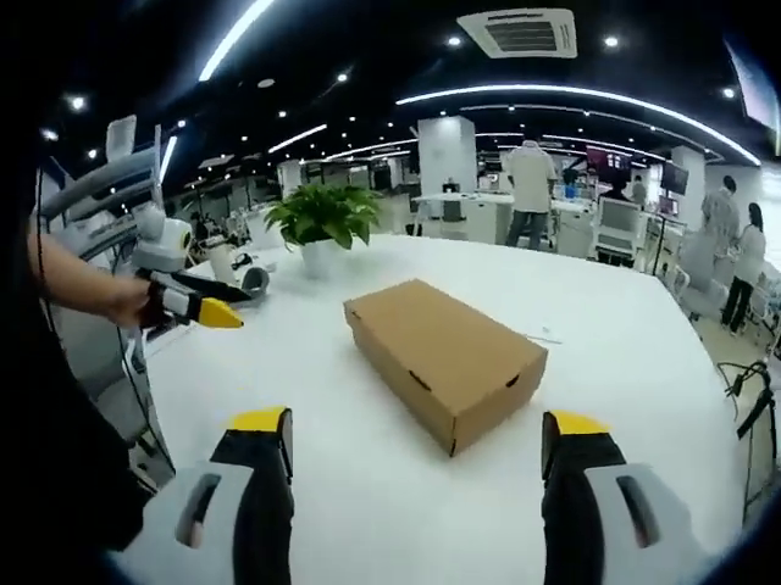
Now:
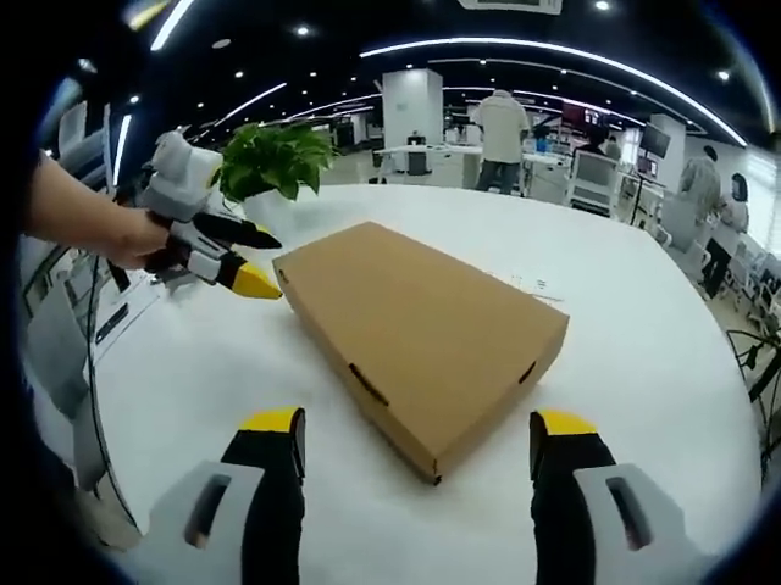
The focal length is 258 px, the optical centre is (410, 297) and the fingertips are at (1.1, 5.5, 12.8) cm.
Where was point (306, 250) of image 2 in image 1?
[370, 297]
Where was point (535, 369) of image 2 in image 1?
[520, 382]
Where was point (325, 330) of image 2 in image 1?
[389, 350]
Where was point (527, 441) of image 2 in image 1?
[538, 440]
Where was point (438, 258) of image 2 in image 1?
[461, 308]
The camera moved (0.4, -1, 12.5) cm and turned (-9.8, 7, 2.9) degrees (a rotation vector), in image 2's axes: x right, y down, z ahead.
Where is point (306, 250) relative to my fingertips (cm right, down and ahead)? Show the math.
Match in image 1: (370, 297)
Lens distortion: too large to triangulate
Depth by eye ~ 30.2 cm
Right of the camera ~ -13.1 cm
Down from the camera ~ -6.0 cm
From the fingertips = (right, down, depth) - fingertips = (-13.1, -6.0, 30.2) - (1.1, 5.5, 12.8) = (-14.2, -11.5, 17.4) cm
Between the fingers? no
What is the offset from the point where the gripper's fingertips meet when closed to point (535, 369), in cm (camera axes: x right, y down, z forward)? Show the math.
Match in image 1: (520, 382)
Lens distortion: large, but it has little effect on this depth
With the camera's turn undone = (520, 382) rotated by (9.8, -7, -2.9) degrees = (484, 328)
Disparity in x = 484 - 535 = -51 px
Pixels from centre = 484 - 410 = 74 px
Depth = (focal length * move right - pixels from centre * move ahead) / disparity = (258 * 0.4 - 74 * 12.5) / (-51) = (103.2 - 925) / (-51) = -821.8 / (-51) = 16.1 cm
Right of the camera ~ 8.7 cm
Down from the camera ~ 5.1 cm
From the fingertips = (right, down, depth) - fingertips = (8.7, 5.1, 16.1) - (1.1, 5.5, 12.8) = (7.6, -0.4, 3.3) cm
Between the fingers? no
